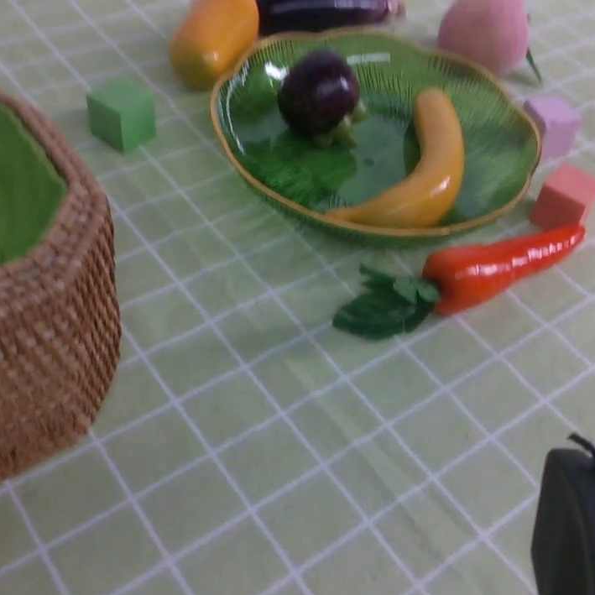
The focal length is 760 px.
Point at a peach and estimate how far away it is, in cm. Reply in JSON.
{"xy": [482, 34], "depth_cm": 65.6}
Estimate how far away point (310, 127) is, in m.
0.574
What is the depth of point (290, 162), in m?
0.583
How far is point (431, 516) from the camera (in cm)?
41.5
